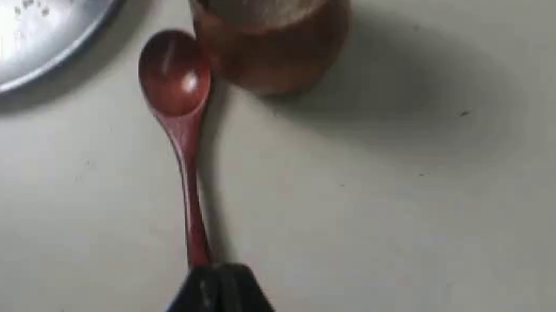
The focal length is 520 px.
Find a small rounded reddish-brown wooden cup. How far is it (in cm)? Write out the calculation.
Location: (279, 59)
Opposite edges: (191, 12), (350, 12)
Span in pixels = 350 - 191 = 159 px
True span: about 6.7 cm
Distance from the camera = focal length * true span / span in pixels = 520 * 6.7 / 159 = 21.9 cm
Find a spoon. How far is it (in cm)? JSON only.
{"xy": [174, 70], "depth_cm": 27.9}
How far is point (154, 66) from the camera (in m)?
0.280
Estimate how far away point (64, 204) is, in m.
0.285
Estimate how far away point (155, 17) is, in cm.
30.6
